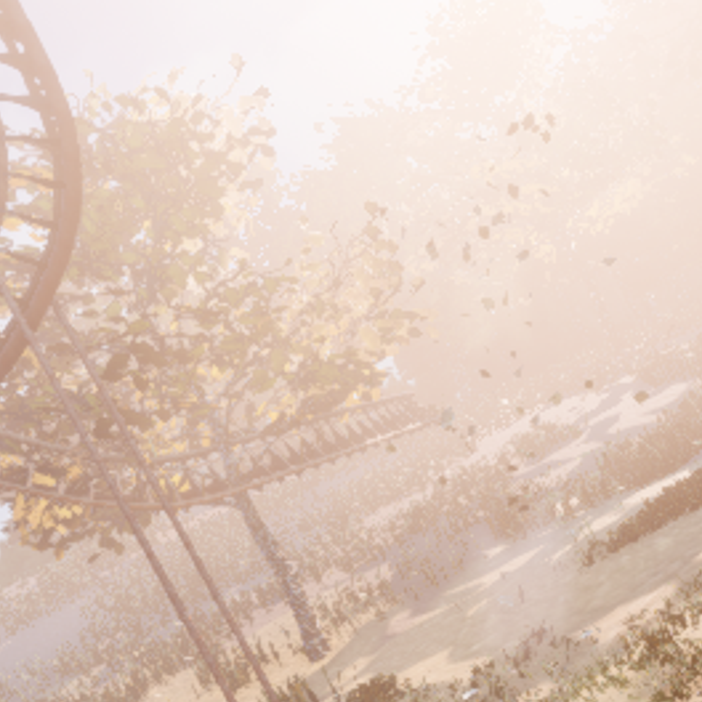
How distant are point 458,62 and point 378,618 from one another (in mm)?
38856

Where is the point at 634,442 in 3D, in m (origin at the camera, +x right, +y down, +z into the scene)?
(12.87, 4.17, 36.53)

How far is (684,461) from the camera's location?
2685cm

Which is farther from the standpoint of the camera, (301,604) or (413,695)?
(301,604)

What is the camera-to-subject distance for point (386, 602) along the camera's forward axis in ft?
99.3

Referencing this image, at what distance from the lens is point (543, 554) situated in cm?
2560

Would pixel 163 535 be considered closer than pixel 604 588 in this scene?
No

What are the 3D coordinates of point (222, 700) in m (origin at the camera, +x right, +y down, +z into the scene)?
(-4.31, 12.38, 30.26)

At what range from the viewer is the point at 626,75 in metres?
56.1

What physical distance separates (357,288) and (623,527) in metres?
14.3

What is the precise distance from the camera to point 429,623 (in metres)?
25.6

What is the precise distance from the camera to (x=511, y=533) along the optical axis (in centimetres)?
3078

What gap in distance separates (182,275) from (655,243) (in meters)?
58.2

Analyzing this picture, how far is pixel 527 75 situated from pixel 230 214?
33.0 meters

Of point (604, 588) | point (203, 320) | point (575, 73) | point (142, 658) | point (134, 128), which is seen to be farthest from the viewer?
point (575, 73)

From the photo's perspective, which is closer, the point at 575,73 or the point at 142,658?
the point at 142,658

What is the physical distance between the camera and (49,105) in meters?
19.5

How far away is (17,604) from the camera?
69472mm

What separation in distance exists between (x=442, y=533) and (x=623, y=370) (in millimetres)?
21254

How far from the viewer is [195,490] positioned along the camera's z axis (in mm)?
30633

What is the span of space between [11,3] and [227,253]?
47.8 feet

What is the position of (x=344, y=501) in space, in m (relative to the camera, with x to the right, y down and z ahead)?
(-0.06, 9.72, 54.42)

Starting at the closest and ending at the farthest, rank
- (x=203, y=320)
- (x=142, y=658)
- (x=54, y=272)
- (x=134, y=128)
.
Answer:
(x=54, y=272), (x=203, y=320), (x=134, y=128), (x=142, y=658)
